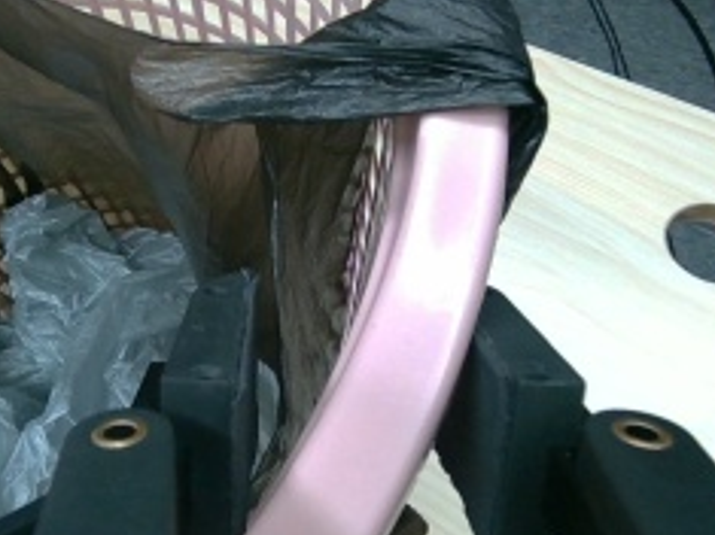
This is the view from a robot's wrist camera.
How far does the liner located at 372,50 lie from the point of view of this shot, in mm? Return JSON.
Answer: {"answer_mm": 84}
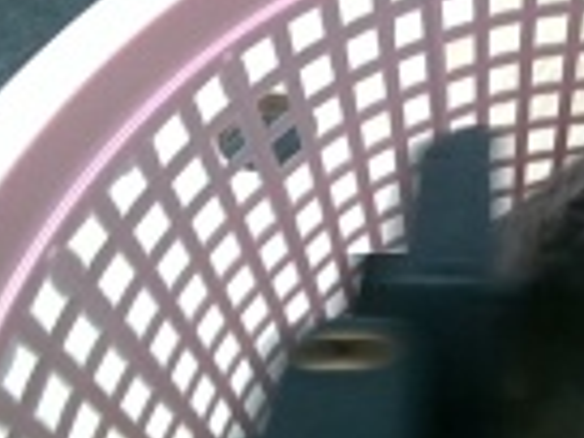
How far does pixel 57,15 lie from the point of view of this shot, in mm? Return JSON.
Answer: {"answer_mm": 1452}
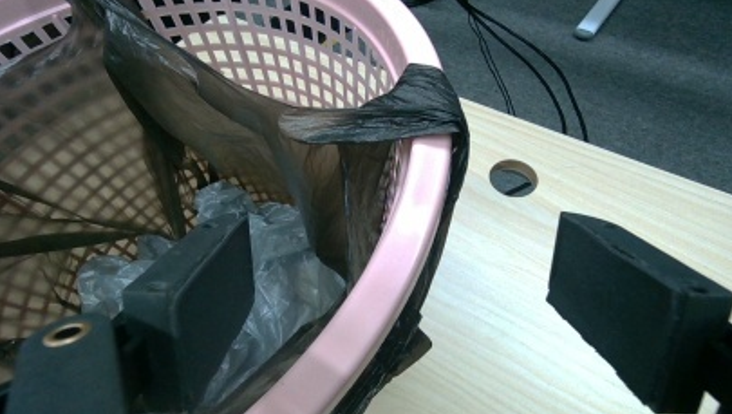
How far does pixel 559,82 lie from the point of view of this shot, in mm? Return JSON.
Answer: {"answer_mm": 1372}
